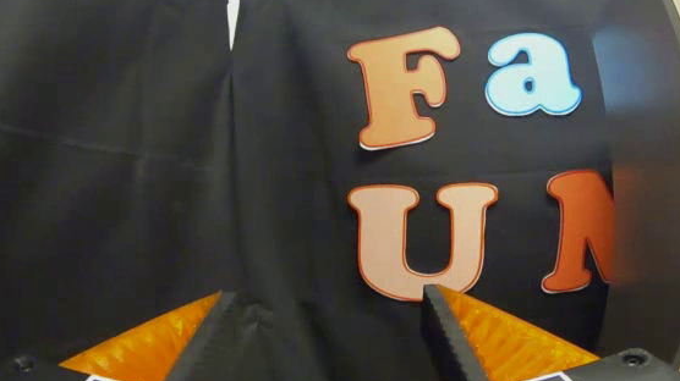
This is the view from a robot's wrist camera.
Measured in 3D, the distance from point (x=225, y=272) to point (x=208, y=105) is 47.1 centimetres.
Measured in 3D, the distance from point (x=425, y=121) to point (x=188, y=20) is 65.1 centimetres.
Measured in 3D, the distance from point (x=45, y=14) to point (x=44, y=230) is 37.5 centimetres.
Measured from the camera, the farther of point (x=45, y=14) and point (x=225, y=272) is point (x=225, y=272).
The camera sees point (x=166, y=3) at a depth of 72.9 centimetres.
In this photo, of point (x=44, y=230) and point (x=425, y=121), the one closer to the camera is point (x=44, y=230).
